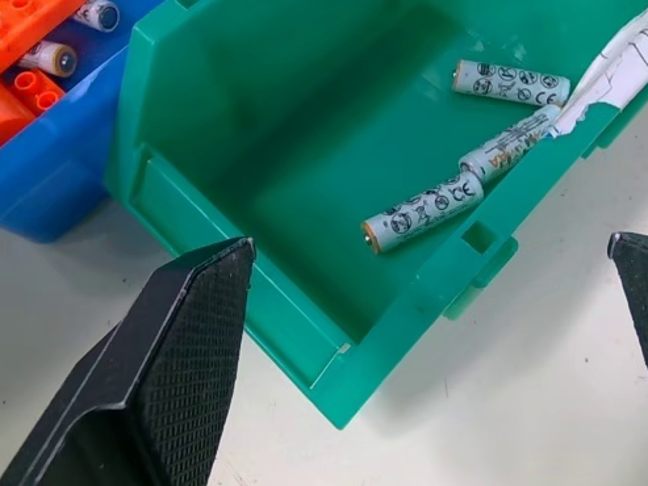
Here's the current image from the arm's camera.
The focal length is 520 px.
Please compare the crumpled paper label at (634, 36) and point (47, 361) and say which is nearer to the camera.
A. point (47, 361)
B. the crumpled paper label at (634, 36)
B
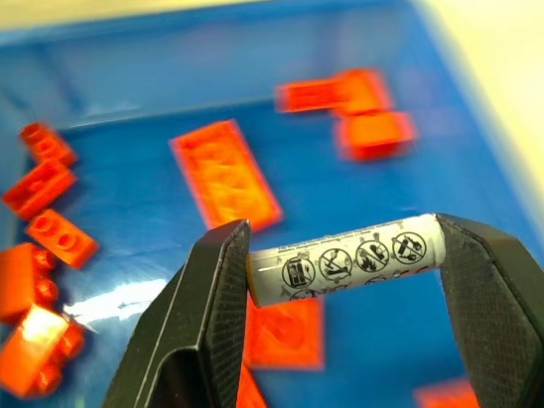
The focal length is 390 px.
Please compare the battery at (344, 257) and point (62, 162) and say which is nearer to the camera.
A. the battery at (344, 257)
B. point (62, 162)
A
